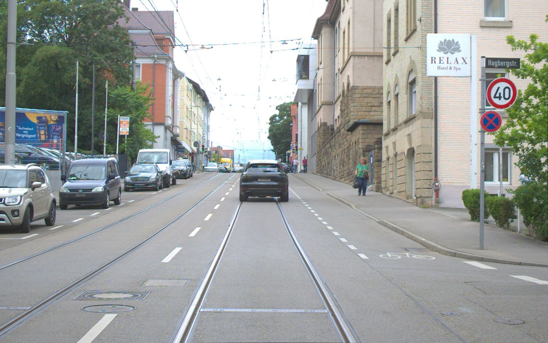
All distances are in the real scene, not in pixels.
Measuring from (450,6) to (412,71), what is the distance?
4.67m

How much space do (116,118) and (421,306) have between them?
51781 mm

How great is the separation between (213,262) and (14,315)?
6119 mm

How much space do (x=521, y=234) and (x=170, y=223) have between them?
903cm

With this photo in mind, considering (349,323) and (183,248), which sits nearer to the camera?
(349,323)

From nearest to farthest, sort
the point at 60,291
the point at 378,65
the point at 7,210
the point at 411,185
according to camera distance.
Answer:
the point at 60,291
the point at 7,210
the point at 411,185
the point at 378,65

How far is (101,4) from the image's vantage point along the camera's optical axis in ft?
234

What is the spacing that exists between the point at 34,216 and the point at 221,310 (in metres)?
13.0

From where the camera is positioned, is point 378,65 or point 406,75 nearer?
point 406,75

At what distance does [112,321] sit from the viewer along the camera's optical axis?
30.9 ft

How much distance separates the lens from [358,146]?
202 ft

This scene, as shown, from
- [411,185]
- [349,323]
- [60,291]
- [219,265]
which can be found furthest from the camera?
[411,185]

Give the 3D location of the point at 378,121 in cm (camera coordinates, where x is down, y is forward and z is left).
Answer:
(-260, 5484, -593)

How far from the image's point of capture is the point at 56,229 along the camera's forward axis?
23.6m

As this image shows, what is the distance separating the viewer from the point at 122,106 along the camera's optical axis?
73.6 m

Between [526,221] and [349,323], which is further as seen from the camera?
[526,221]

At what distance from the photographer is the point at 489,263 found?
667 inches

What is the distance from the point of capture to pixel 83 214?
97.2 feet

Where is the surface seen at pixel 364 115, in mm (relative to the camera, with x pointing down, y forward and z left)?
(-3215, 60395, -5695)

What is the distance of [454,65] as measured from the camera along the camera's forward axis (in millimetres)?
27632

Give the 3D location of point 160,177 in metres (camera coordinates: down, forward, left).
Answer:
(0.48, 50.99, 5.81)

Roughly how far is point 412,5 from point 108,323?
31666 mm

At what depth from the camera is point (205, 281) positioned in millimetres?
12960
